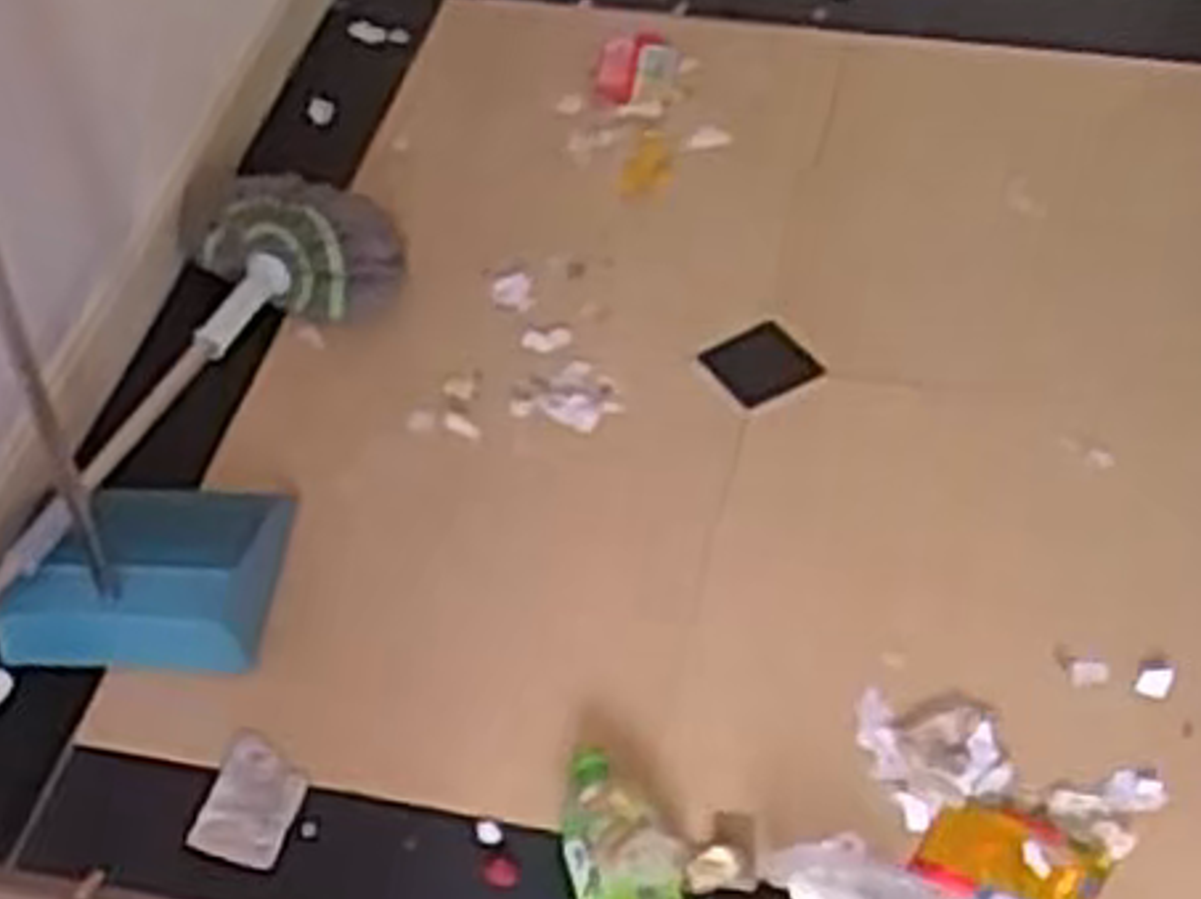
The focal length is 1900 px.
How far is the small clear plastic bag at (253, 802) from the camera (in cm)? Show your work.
Edge pixels: (265, 739), (205, 857)
Real size ≈ 11.7 cm
Size in pixels = sqrt((265 - 205)^2 + (857 - 739)^2) = 132 px
Depth = focal length * real size / size in pixels = 1900 * 11.7 / 132 = 168.4 cm
